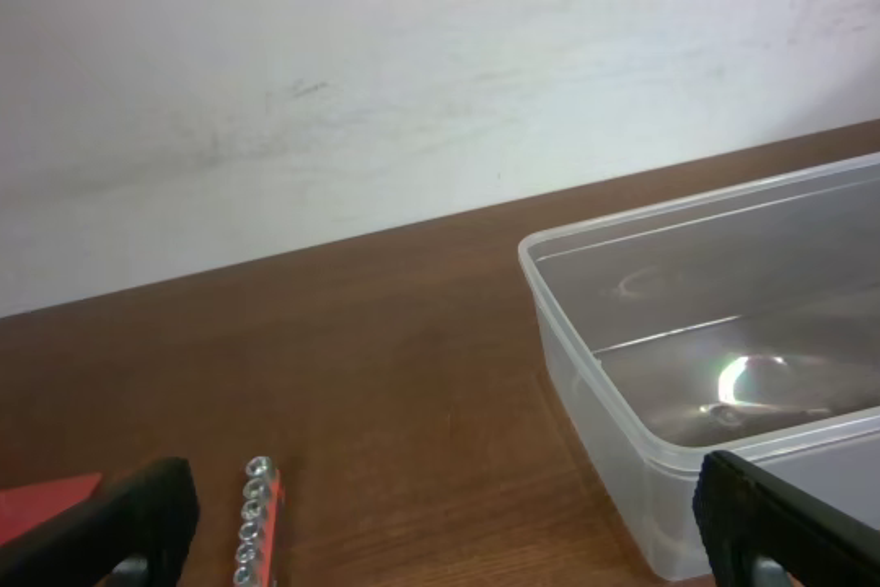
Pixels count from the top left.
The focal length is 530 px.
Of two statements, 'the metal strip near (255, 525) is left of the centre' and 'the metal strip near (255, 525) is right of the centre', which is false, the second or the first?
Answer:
The second
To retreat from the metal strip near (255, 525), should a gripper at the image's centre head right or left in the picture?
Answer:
Right
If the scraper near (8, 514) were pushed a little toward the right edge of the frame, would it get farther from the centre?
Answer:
No
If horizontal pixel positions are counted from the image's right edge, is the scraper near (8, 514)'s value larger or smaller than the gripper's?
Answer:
Larger
